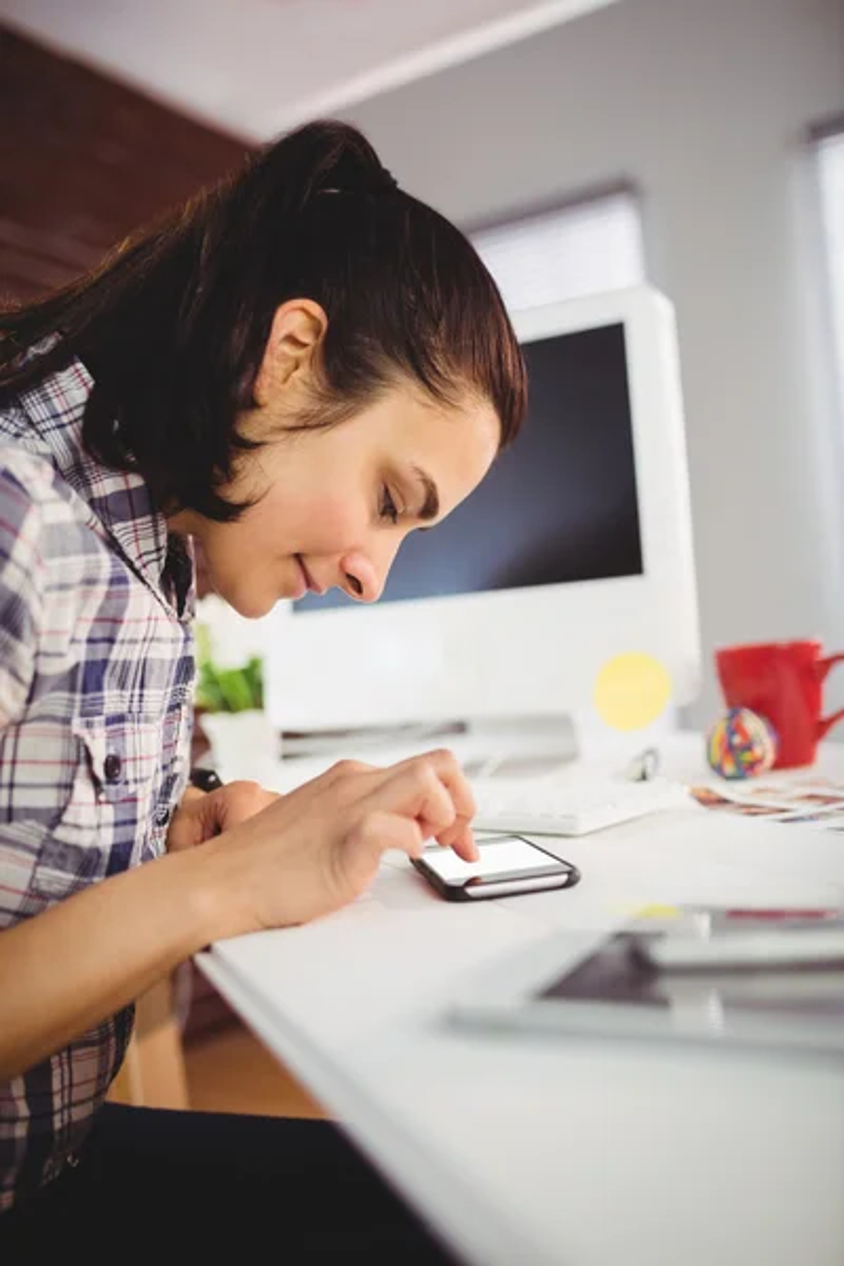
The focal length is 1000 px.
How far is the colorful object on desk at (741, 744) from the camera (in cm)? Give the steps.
Edge pixels: (741, 708), (741, 780)
Actual size ~ 6.8 cm
Size in pixels = 780 - 708 = 72 px
Distance from the camera = focal length * actual size / size in pixels = 1000 * 6.8 / 72 = 94.4 cm
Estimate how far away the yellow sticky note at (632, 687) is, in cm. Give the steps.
Edge pixels: (632, 652), (632, 731)
Actual size ~ 8.3 cm
Size in pixels = 731 - 652 = 79 px
Distance from the camera = focal length * actual size / size in pixels = 1000 * 8.3 / 79 = 105.1 cm
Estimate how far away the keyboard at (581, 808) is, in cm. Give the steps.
Edge pixels: (475, 811), (688, 805)
Actual size ~ 16.0 cm
Size in pixels = sqrt((688 - 475)**2 + (811 - 805)**2) = 213 px
Distance from the camera = focal length * actual size / size in pixels = 1000 * 16.0 / 213 = 75.1 cm
